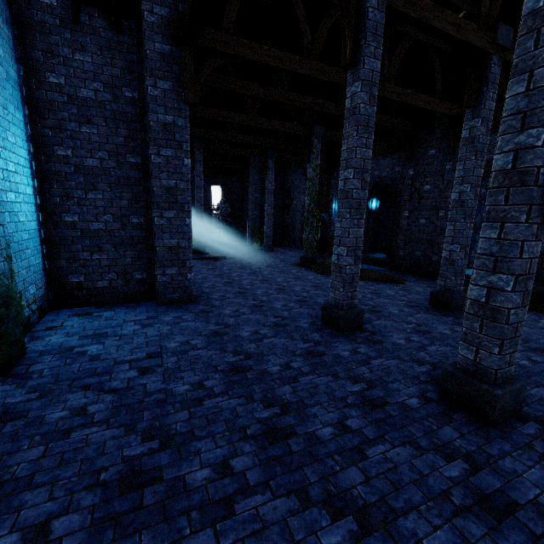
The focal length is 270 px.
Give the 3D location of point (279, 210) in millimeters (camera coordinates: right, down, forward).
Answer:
(708, -5702, 25303)

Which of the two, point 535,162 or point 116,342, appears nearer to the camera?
point 535,162

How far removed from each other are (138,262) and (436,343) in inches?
303

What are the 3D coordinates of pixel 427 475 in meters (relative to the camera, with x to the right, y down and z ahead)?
(1.59, 2.07, 2.78)

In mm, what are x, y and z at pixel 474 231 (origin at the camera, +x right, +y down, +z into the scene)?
(8186, -1654, 11019)

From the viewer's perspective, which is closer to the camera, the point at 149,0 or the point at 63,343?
the point at 63,343

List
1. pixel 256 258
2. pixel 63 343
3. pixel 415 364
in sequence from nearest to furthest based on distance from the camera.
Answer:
pixel 415 364, pixel 63 343, pixel 256 258

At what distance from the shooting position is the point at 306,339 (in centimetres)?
582

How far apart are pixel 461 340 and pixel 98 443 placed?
4738mm

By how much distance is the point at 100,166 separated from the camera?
269 inches

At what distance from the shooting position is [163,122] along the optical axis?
22.3ft

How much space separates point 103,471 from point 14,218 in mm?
5261

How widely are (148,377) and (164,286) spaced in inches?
144

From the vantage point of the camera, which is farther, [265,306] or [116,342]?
[265,306]

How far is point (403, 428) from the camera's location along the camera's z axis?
340cm

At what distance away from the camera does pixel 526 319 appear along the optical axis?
7.50 metres

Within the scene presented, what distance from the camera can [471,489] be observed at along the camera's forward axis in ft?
8.71

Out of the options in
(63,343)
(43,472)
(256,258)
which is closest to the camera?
(43,472)

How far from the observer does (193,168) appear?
17292 mm

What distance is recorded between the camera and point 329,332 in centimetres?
622

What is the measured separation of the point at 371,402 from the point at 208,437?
2.27 metres

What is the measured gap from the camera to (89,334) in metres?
5.79

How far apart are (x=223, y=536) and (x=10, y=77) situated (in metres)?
8.46
